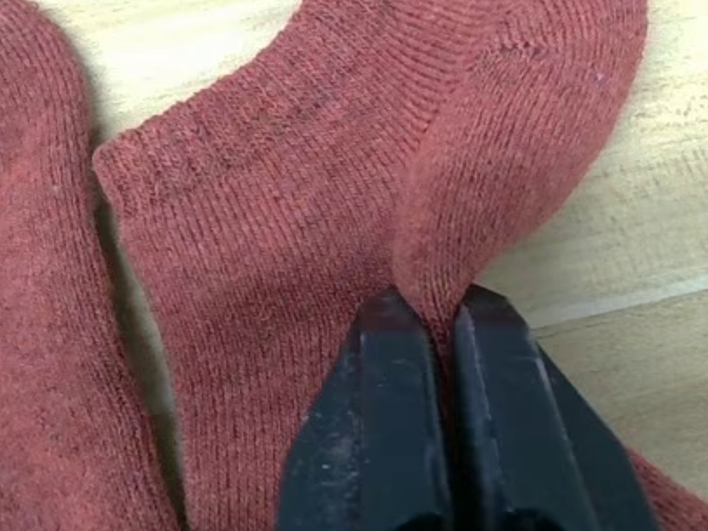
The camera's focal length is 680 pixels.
The z-distance from the camera to point (x=496, y=195) is 8.8 centimetres.
Measured from the camera, the rust-red sock @ (x=381, y=148) is 10.5 centimetres away.
Along the camera's viewing axis, point (x=84, y=289) is 10.3 centimetres out.
Point (x=592, y=469) has a depth from the camera of 6.4 centimetres.
The distance between the lens and point (x=25, y=56) is 11.7 centimetres.
From where the picture was taken, point (x=75, y=75) is about 11.6 centimetres away.
The camera is separated from point (x=693, y=413) by 10.0 centimetres.
